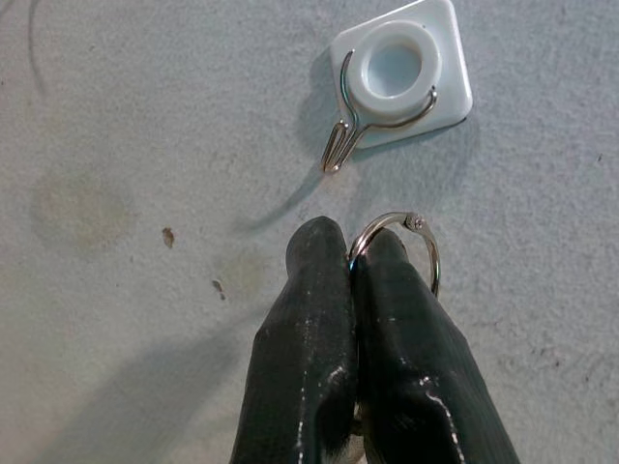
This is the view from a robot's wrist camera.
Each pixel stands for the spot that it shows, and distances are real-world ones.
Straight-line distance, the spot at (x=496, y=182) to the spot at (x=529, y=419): 7.4 centimetres.
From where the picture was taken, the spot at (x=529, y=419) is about 12.0 centimetres away.
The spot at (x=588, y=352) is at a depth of 11.4 centimetres.
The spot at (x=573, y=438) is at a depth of 11.6 centimetres.
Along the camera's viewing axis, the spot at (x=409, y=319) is 6.4 centimetres out.
